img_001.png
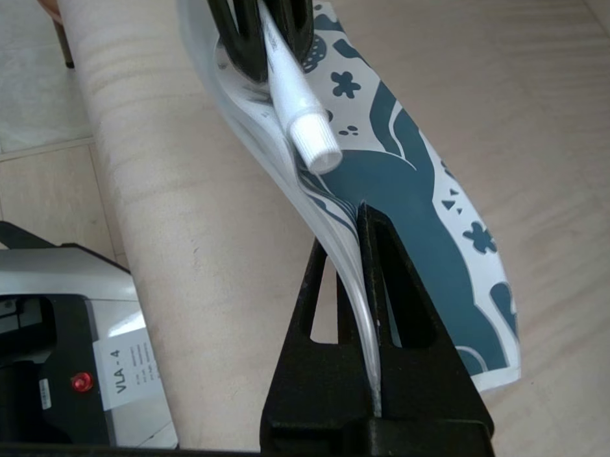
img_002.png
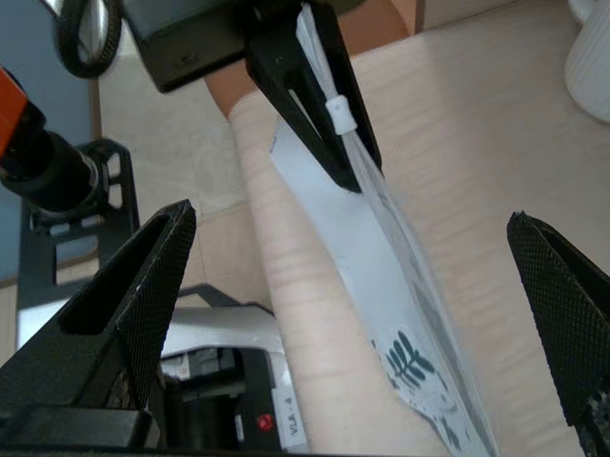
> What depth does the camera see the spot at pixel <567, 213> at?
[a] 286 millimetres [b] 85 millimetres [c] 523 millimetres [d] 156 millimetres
[a]
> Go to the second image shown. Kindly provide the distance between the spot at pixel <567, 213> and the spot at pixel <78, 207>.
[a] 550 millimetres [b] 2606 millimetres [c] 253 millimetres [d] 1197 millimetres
[a]
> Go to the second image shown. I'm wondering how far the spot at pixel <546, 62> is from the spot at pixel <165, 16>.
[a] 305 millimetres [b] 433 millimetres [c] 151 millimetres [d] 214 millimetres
[a]
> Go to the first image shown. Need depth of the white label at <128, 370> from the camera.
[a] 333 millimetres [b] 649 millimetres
[b]
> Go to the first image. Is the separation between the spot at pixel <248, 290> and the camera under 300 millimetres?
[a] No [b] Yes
[b]
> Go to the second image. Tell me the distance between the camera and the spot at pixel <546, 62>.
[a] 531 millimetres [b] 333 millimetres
[b]
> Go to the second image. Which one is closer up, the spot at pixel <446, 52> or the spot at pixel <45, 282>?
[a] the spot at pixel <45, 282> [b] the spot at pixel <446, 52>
[b]
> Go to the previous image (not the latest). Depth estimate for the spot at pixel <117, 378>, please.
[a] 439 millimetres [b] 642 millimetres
[b]
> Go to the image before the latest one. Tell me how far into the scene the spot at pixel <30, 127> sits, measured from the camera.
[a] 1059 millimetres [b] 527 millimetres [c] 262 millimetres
[a]
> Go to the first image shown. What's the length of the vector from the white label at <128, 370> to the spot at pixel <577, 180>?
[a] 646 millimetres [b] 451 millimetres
[a]
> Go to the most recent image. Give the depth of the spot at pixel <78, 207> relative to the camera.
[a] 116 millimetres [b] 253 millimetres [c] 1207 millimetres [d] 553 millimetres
[d]
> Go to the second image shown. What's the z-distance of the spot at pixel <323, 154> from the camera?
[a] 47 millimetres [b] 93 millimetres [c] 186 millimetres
[c]
